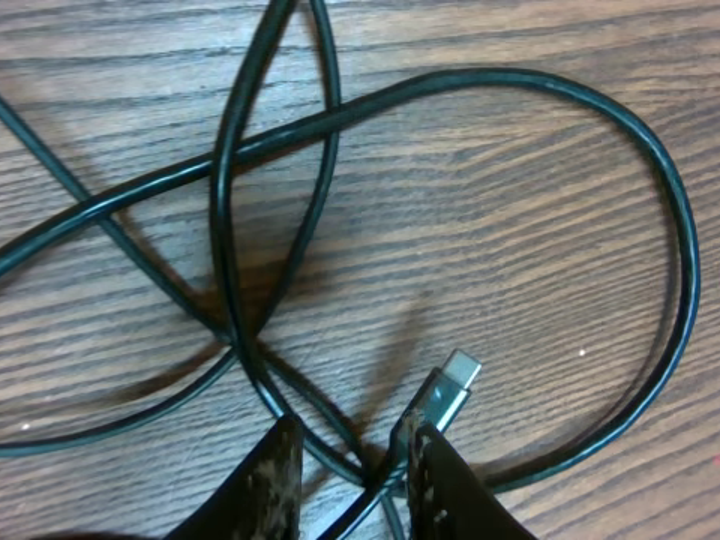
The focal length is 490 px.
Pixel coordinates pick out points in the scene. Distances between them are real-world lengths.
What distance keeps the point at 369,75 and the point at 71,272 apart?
0.295 feet

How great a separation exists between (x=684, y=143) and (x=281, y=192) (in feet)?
0.41

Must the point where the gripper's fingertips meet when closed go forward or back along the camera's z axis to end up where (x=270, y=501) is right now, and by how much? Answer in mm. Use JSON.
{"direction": "back", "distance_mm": 30}

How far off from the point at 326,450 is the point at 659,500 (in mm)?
125

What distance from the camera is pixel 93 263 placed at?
0.394 ft

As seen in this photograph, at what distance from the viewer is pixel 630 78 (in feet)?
0.47

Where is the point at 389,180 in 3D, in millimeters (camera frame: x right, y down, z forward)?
(8, -24, 132)

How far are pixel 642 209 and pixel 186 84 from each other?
0.14m

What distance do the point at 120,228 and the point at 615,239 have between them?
0.14m

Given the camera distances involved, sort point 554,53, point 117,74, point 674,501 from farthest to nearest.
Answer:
point 674,501 → point 554,53 → point 117,74

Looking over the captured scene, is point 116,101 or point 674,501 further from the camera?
point 674,501

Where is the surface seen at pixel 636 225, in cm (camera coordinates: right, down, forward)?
(8.6, -1.4, 15.1)

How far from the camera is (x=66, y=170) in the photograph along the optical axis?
0.12m

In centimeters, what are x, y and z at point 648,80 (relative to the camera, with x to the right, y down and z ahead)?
(8.6, -5.7, 14.4)

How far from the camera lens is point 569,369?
15.3cm

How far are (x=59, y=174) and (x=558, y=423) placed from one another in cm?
15.8

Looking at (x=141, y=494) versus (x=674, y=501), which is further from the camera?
(x=674, y=501)

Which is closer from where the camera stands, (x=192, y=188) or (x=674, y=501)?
(x=192, y=188)

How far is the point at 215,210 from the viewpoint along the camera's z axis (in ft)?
0.39

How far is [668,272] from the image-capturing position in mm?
156

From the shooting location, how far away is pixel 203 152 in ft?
0.40

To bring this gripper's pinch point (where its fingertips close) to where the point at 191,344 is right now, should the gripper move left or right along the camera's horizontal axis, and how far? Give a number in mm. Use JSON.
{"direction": "left", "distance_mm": 44}

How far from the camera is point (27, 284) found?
118 millimetres

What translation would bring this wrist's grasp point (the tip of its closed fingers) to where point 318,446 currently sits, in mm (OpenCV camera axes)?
(-11, 14, 38)

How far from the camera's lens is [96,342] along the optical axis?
123mm

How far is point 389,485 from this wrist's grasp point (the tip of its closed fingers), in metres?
0.04

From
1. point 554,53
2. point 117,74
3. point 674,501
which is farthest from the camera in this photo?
point 674,501
